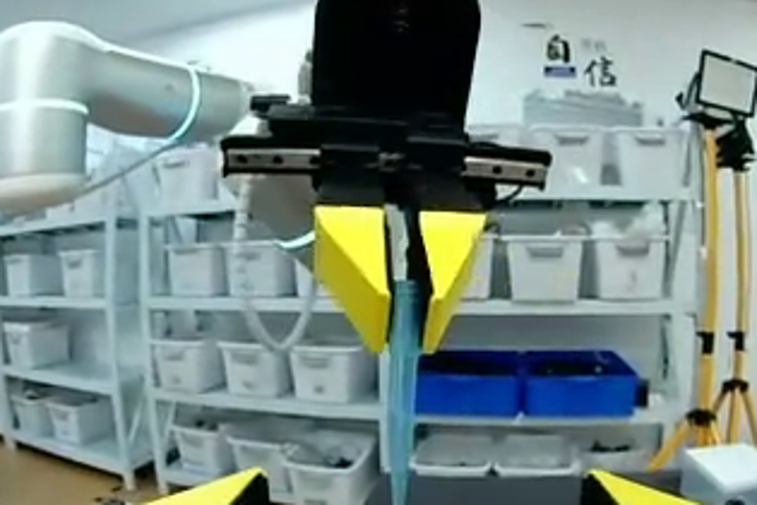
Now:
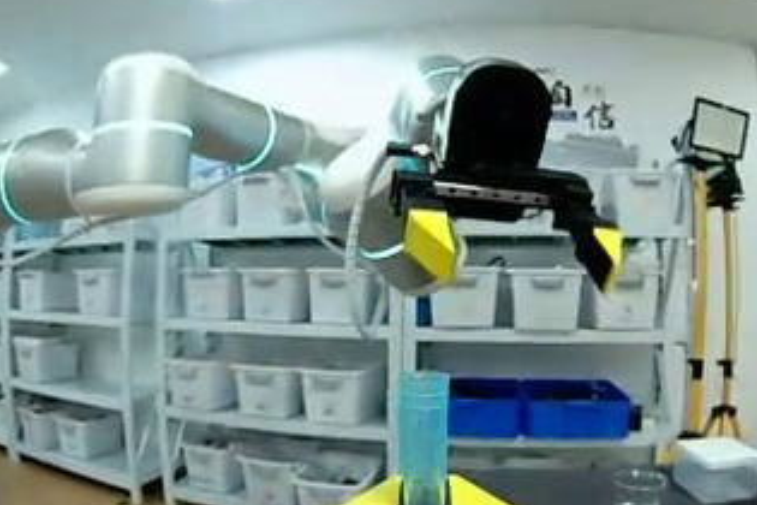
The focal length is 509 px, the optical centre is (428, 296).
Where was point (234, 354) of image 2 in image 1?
[222, 332]
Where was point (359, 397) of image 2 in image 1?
[349, 374]
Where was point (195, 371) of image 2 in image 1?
[183, 351]
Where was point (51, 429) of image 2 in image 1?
[45, 415]
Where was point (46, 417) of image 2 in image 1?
[40, 403]
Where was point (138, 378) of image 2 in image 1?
[126, 360]
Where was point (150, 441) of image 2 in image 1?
[141, 424]
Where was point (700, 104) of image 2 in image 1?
[707, 57]
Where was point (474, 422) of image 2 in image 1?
[469, 399]
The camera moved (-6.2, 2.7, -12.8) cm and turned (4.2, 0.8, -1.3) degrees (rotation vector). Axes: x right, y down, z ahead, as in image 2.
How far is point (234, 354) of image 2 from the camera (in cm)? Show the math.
In image 1: (222, 332)
Lens distortion: too large to triangulate
Estimated depth ≈ 263.5 cm
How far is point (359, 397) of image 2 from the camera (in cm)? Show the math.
In image 1: (349, 374)
Lens distortion: small
With the camera's turn undone = (349, 374) rotated by (-4.2, -0.8, 1.3) degrees = (338, 411)
Shift in x = 338 - 359 = -21 px
Pixels from centre = 338 - 428 = -90 px
Depth = (focal length · move right - pixels from centre · move ahead) / shift = (509 · (-6.2) - (-90) · (-12.8)) / (-21) = (-3155.8 - 1152) / (-21) = -4307.8 / (-21) = 205.1 cm
